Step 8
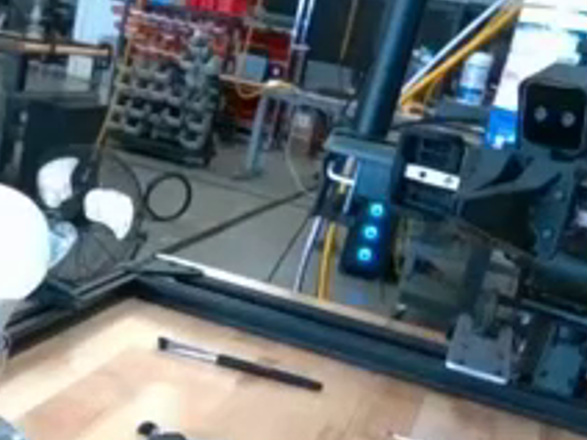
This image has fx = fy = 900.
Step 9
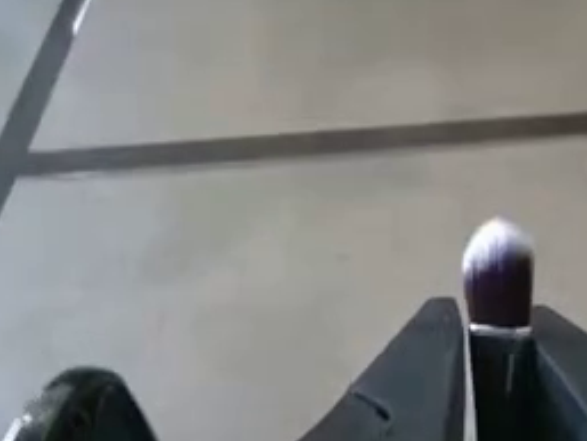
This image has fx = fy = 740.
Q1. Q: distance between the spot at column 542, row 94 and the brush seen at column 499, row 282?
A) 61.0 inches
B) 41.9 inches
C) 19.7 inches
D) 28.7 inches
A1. A

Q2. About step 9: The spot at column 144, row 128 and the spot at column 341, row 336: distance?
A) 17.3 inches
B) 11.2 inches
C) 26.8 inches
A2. C

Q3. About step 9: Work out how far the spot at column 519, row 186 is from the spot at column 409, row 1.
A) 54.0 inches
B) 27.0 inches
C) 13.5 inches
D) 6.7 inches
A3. B

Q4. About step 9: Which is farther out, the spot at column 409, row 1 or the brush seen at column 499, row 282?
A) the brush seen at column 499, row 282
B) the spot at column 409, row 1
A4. B

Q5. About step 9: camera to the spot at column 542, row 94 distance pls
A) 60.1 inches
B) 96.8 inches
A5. A

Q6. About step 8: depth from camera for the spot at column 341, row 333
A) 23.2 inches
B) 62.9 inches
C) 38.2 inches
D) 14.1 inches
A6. A

